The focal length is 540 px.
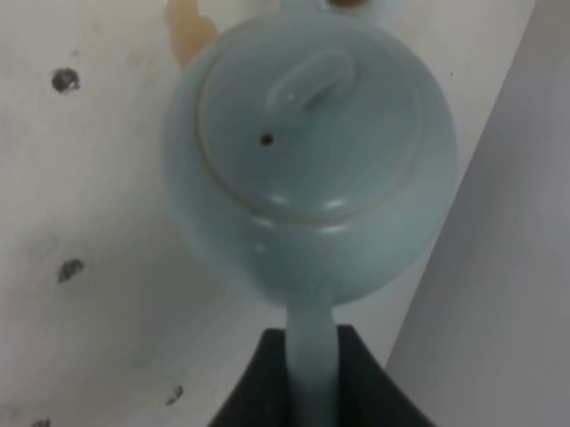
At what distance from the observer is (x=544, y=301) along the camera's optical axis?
14.62 inches

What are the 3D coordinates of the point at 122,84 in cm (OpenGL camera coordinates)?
(-6.4, 5.0, -21.1)

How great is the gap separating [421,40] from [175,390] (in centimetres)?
23.5

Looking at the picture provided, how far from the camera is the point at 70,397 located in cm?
26.3

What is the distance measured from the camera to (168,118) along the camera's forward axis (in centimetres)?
22.5

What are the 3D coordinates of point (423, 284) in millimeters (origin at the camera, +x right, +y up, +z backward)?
(106, -54, -425)

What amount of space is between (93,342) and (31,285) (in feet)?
0.151

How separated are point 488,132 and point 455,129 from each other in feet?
0.177

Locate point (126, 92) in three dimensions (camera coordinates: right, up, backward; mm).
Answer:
(-63, 48, -214)

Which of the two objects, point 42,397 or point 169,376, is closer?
point 42,397

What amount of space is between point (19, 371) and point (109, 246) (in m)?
0.068

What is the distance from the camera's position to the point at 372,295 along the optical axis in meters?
0.379

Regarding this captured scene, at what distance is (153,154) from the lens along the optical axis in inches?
9.13

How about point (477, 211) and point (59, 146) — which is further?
point (477, 211)

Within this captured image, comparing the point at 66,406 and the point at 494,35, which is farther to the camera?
the point at 494,35

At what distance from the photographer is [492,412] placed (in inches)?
15.83

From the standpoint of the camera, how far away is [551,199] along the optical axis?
367 millimetres

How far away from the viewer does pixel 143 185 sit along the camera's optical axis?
23.5 cm

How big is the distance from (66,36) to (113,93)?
2.7 cm

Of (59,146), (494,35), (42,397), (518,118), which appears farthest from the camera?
(518,118)

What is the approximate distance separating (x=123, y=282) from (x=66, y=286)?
0.025 meters

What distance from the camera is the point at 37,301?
9.07 inches

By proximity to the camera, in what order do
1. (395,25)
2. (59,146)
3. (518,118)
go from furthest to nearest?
(518,118) > (395,25) > (59,146)
